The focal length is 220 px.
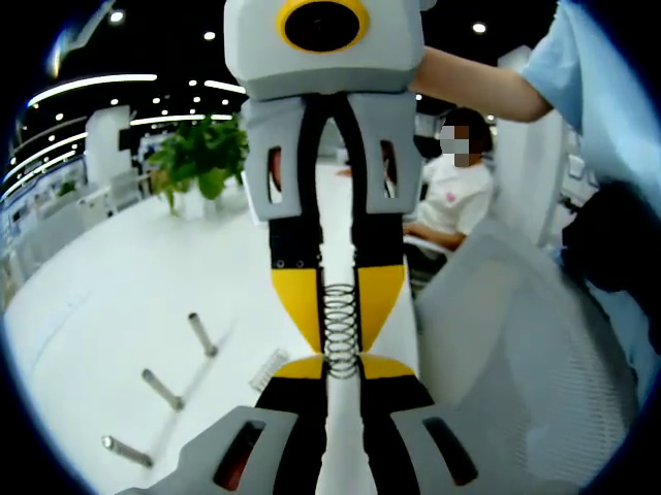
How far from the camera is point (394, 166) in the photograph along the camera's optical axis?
0.09 metres

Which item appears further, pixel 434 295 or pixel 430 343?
pixel 434 295

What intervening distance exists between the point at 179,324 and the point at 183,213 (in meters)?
0.46

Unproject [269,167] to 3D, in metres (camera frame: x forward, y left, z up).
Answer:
(0.090, 0.030, 0.038)

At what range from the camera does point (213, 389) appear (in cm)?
15.8

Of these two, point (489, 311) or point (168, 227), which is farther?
point (168, 227)

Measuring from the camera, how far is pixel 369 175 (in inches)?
3.45

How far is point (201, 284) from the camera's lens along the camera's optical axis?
297 millimetres

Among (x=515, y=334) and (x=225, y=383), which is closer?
(x=515, y=334)

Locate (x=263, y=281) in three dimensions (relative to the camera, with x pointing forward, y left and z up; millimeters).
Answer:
(320, 111, -43)

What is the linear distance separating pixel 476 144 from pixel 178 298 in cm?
108.0

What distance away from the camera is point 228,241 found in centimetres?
42.4

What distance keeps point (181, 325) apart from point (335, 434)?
22.4 cm

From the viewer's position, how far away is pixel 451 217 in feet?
2.71

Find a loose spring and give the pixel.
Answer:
[270, 368]

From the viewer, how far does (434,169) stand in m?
0.99

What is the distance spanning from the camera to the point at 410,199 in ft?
0.29

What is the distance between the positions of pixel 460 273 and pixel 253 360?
10.14 inches
